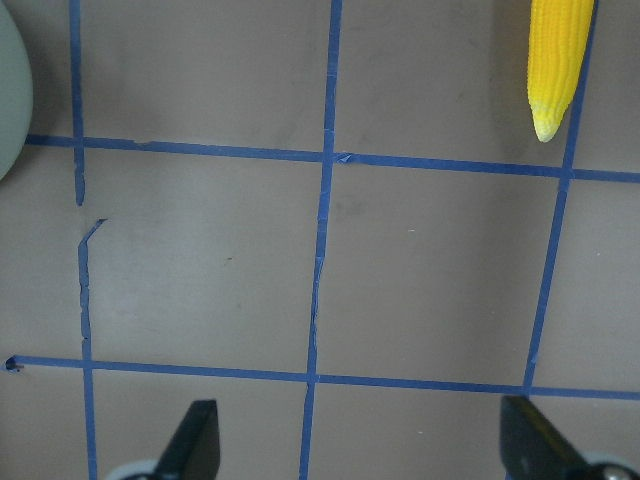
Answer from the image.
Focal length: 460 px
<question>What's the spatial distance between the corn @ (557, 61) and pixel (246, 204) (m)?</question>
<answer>0.305 meters</answer>
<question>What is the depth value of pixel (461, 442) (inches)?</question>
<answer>20.4 inches</answer>
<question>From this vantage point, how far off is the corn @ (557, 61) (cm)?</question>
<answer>39.1 centimeters</answer>
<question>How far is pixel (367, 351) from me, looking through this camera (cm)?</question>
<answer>49.5 centimeters</answer>
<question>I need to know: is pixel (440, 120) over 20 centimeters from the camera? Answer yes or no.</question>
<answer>yes</answer>
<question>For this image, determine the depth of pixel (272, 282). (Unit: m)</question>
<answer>0.478 meters</answer>
